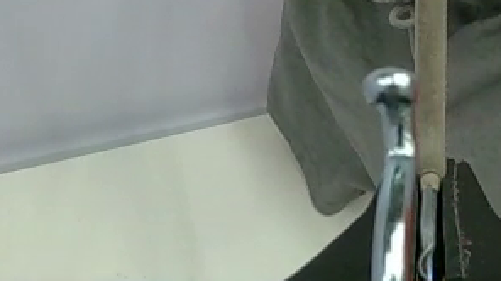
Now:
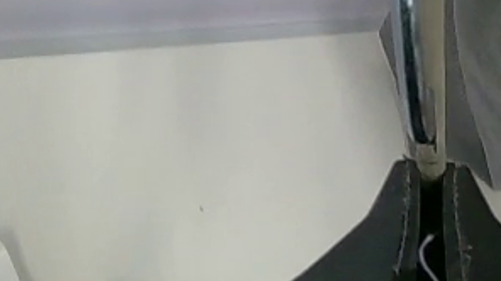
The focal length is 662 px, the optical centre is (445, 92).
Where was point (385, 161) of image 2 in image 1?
[290, 211]
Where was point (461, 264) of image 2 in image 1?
on the gripper
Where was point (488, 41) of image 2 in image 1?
[324, 45]
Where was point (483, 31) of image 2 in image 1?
[319, 39]
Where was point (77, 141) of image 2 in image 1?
out of view
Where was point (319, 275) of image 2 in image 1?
on the gripper
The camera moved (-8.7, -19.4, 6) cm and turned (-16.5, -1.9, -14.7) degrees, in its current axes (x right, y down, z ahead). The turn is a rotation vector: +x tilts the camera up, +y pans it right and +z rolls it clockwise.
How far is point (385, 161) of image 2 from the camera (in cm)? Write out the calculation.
Same point in image 1: (290, 211)
Lens distortion: small
With the camera's turn undone = (290, 211) rotated by (16.5, 1.9, 14.7) degrees = (313, -19)
Shift in y = -19 − 161 = -180 px
Pixels from centre = -19 − 92 = -111 px
Depth = (focal length × move down − pixels from centre × move ahead) ÷ shift = (662 × (-19.4) − (-111) × 6) ÷ (-180) = (-12842.8 − (-666)) ÷ (-180) = -12176.8 ÷ (-180) = 67.6 cm
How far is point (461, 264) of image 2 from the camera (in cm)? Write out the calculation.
Same point in image 1: it moves with the camera, so can't triangulate
Estimated depth ≈ 8.7 cm
